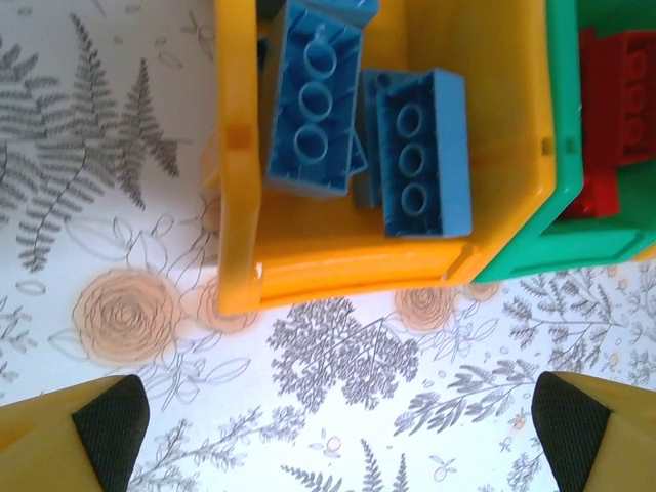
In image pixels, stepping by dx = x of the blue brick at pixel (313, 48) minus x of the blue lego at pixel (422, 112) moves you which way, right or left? Left.
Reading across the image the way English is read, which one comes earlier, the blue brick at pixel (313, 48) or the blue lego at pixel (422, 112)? The blue brick.
